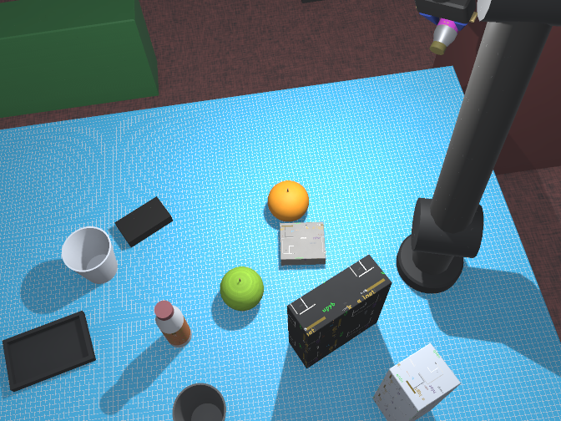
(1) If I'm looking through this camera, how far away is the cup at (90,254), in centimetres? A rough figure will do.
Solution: ~111cm
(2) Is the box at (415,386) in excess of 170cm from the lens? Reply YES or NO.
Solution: NO
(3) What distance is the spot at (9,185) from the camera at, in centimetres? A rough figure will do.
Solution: ~121cm
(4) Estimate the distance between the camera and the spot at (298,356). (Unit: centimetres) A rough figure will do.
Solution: ~102cm
